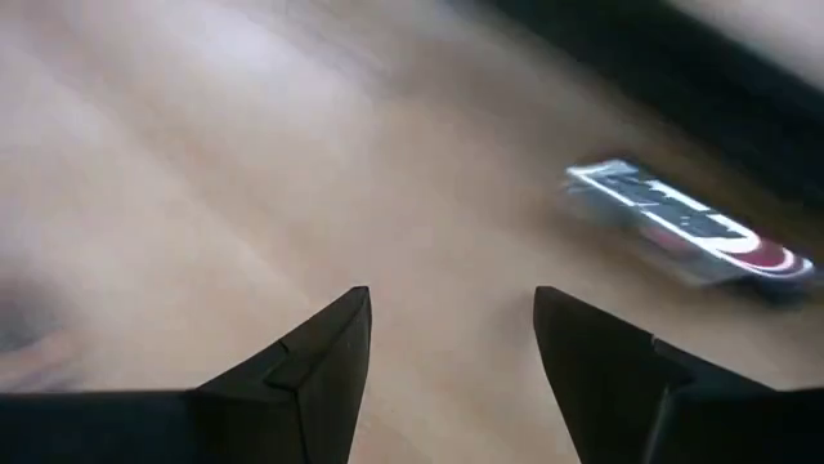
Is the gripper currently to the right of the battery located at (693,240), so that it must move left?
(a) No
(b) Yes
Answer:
a
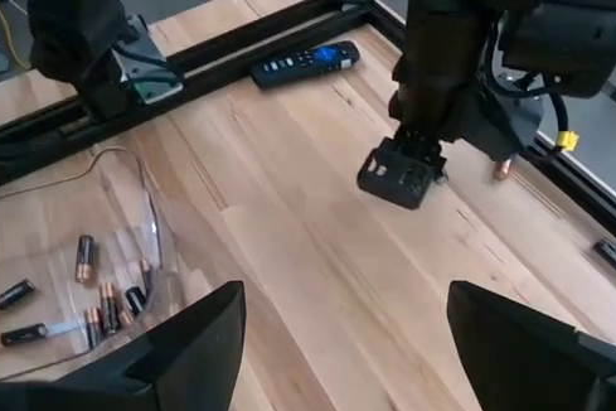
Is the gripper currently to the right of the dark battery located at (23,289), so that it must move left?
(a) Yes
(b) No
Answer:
a
